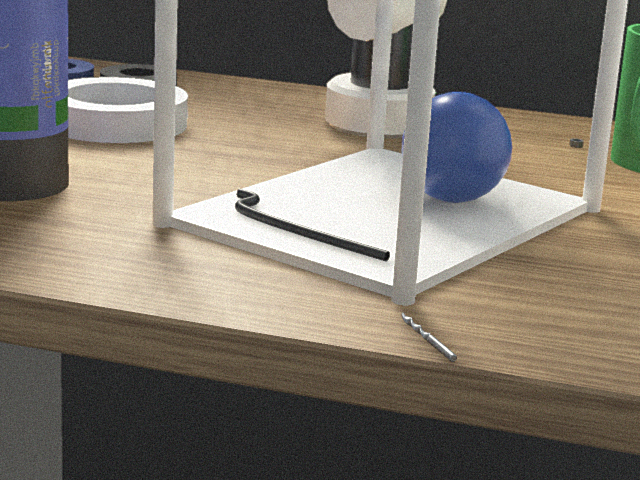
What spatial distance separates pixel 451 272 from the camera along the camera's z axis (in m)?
0.746

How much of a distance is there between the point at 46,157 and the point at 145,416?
2.628 ft

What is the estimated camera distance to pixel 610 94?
85.2 centimetres

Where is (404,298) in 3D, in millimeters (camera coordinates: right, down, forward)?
(45, 31, 702)

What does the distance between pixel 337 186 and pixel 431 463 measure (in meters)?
0.699

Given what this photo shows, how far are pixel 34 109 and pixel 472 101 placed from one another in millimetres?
273

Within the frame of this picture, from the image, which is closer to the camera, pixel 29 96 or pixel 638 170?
pixel 29 96

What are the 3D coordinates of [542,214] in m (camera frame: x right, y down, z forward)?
(0.142, -0.016, 0.845)

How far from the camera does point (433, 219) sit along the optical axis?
823 millimetres

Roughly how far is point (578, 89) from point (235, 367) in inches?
29.92

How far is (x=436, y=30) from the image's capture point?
65.8cm

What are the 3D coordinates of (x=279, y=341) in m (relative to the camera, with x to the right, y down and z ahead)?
(-0.020, 0.050, 0.655)

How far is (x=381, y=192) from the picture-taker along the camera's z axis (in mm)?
871

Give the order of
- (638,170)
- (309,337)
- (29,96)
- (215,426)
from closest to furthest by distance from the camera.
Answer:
(309,337), (29,96), (638,170), (215,426)

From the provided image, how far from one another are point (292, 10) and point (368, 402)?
2.636ft

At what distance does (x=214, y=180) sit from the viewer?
2.949ft

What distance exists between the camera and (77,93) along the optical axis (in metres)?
1.038

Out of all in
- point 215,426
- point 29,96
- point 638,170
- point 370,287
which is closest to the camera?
point 370,287

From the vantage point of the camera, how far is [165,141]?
0.783 metres

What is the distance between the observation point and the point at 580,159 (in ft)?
3.289

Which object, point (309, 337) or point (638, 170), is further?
point (638, 170)

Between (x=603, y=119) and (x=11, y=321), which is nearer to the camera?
(x=11, y=321)

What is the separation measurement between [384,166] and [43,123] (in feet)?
0.794
